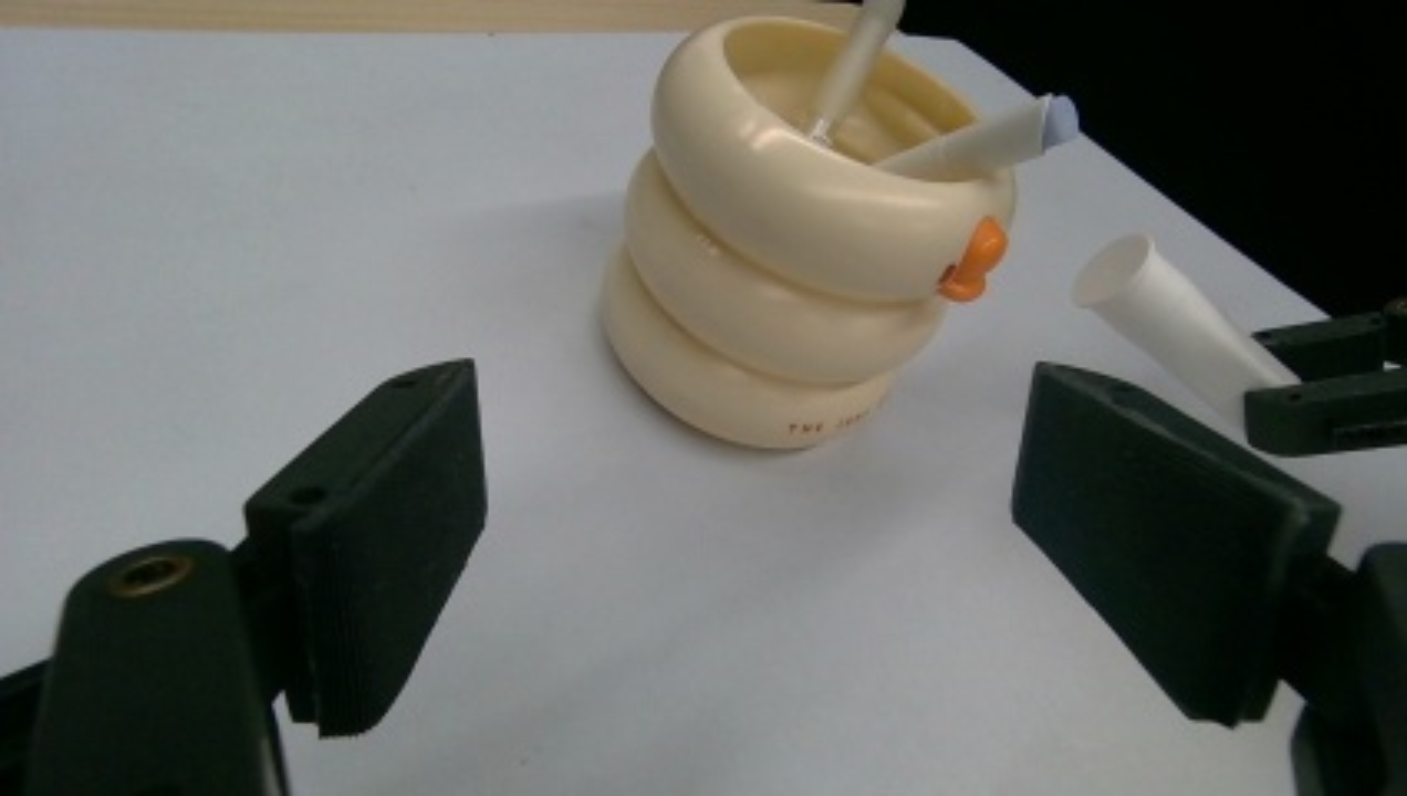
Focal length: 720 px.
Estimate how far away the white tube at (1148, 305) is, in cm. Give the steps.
Actual span ≈ 6.2 cm
Endpoints: (1095, 255), (1243, 393)
Span in pixels = √((1243 − 1095)² + (393 − 255)²) = 202 px
Depth = focal length × actual span ÷ span in pixels = 720 × 6.2 ÷ 202 = 22.1 cm
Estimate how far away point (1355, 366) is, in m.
0.228
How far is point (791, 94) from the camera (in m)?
0.227
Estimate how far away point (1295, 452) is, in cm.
21.7
